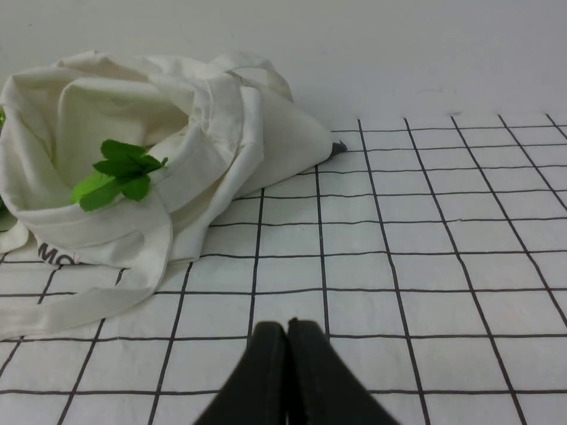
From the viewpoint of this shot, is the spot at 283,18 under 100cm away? Yes.
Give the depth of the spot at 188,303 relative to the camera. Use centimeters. 35cm from the camera.
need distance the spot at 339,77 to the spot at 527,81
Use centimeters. Just about 20cm.
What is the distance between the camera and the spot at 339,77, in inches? Depth: 22in.
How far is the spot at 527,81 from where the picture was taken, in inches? 23in or so.
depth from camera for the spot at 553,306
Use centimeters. About 37cm.
